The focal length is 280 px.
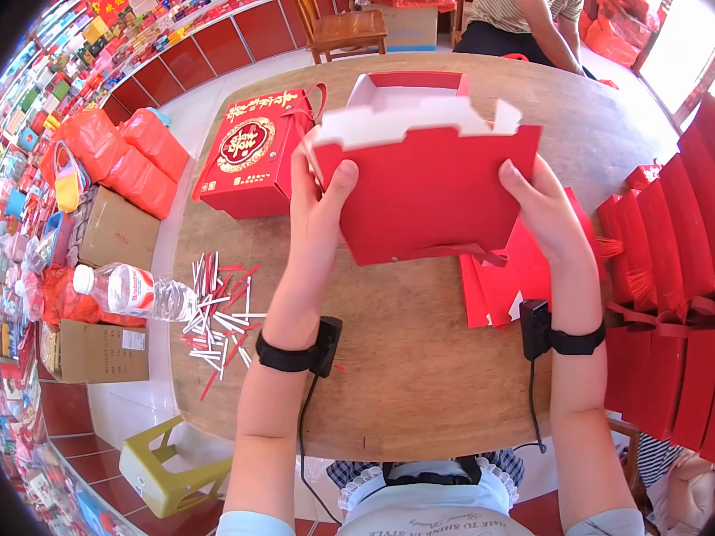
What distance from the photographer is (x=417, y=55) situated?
48.6 cm

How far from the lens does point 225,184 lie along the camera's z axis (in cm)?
31.5

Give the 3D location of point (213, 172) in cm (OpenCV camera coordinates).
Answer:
(-19.8, -13.1, 32.4)

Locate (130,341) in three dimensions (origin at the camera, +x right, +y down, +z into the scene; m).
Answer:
(-1.295, 0.407, 1.118)

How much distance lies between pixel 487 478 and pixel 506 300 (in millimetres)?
311

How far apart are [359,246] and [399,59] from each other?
0.50m

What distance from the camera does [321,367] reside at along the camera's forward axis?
296 millimetres

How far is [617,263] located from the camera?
28.8cm

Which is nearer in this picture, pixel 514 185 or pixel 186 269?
pixel 514 185

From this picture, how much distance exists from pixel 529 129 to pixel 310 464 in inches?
48.07

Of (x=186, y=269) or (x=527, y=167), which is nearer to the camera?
(x=527, y=167)

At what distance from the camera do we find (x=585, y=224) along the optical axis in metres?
0.32

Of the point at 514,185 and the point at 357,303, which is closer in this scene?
the point at 514,185

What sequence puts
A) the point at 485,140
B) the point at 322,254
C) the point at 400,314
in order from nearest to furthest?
the point at 485,140 → the point at 322,254 → the point at 400,314

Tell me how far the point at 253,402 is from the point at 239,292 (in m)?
0.18

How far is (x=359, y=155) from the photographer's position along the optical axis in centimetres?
18.9

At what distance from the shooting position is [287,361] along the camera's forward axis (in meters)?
0.25

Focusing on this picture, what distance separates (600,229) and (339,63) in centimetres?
64.9

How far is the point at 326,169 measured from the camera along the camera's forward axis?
19.4 centimetres

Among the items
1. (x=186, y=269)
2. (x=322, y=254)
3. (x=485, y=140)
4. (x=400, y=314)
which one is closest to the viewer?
(x=485, y=140)

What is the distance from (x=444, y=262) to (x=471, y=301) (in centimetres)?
6.7

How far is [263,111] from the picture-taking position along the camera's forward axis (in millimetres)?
338

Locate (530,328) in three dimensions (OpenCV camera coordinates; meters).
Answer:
(0.195, 0.069, 0.262)
